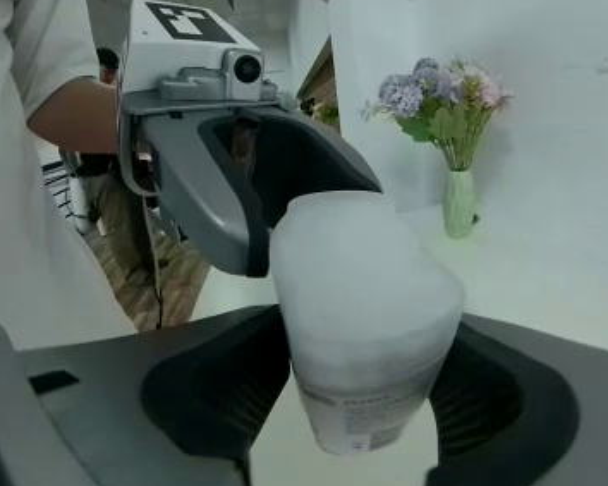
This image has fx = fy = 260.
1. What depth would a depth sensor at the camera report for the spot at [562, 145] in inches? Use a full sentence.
The spot at [562, 145] appears at a camera distance of 10 inches.
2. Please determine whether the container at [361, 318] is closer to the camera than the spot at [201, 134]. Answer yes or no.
Yes.
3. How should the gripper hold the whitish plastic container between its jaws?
Gently, without squeezing too hard
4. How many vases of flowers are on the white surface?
One
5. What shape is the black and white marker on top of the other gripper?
Square
